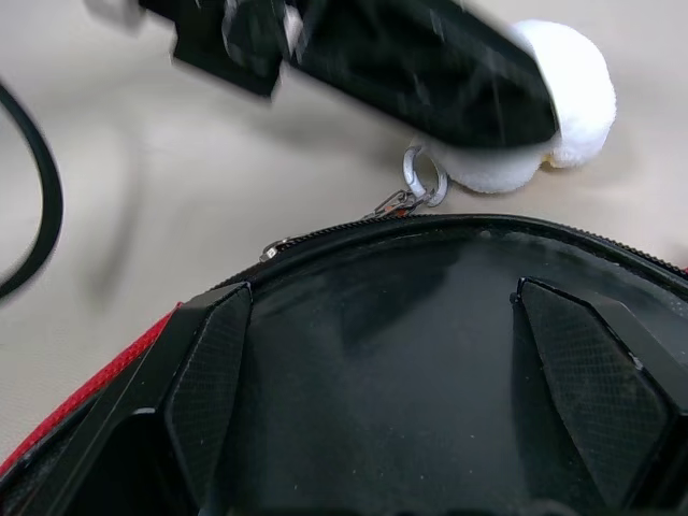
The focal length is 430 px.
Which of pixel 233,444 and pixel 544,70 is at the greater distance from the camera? Pixel 544,70.
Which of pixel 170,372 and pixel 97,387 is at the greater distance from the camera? Pixel 97,387.
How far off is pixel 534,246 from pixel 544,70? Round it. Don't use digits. Five centimetres.
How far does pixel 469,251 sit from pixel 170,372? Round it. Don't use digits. Eight centimetres.
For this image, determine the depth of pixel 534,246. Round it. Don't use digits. Eleven centimetres.
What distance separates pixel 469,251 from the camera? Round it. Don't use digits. Eleven centimetres.
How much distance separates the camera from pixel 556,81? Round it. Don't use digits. Twelve centimetres.
